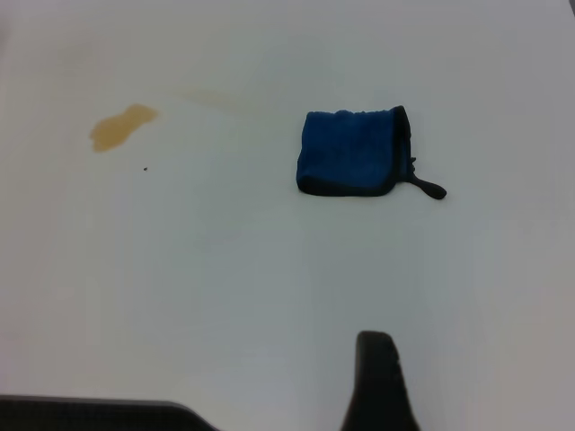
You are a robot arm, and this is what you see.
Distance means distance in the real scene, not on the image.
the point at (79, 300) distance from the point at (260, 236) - 18 cm
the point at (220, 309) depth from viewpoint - 51 cm
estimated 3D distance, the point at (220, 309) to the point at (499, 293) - 26 cm
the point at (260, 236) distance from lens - 55 cm
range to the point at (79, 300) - 52 cm
